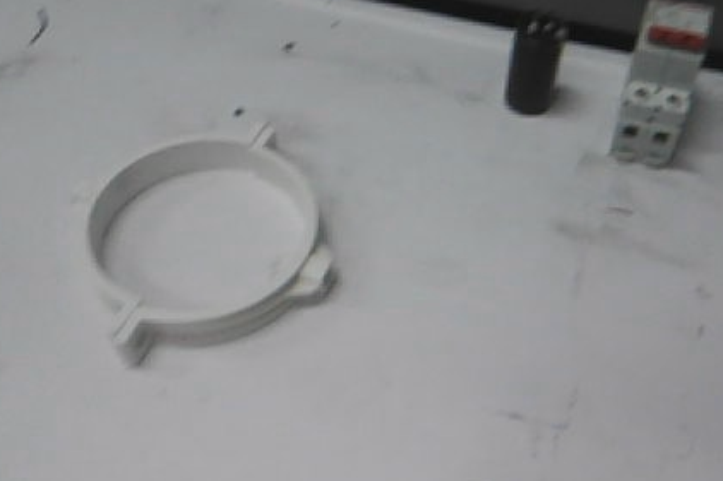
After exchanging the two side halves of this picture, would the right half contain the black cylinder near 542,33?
No

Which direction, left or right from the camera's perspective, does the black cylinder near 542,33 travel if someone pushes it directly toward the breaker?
Right

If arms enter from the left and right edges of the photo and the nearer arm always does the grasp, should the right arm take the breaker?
Yes

